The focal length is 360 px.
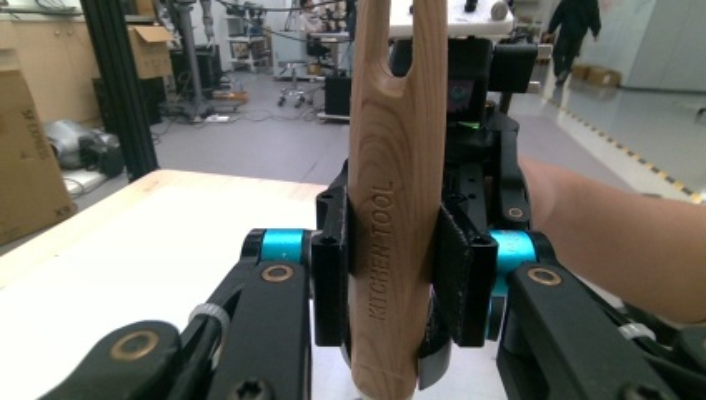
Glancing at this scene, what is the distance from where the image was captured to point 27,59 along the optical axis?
7.560 ft

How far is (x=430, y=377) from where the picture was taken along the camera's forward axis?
0.108 meters

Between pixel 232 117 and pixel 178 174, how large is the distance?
2.922 meters

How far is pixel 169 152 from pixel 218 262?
2430 mm

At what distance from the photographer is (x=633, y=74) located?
421.1 centimetres

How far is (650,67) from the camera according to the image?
413.5 centimetres

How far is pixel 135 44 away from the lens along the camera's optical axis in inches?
105.88

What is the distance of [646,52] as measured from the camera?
13.406 feet

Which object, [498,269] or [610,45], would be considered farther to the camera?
[610,45]

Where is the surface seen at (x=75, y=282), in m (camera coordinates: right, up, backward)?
(-0.287, -0.087, -0.372)

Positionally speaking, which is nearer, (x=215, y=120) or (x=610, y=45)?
(x=215, y=120)

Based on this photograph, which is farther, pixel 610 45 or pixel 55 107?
pixel 610 45

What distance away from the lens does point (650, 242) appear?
0.250m

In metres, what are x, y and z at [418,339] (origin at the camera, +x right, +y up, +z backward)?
(0.019, -0.041, -0.104)

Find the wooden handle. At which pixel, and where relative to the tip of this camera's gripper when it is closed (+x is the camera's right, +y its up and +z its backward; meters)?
(392,209), offset (-0.001, 0.004, 0.023)

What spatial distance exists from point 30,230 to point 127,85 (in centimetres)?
91.9

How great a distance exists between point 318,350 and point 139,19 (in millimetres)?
3511

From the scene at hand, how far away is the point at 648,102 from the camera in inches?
170.78
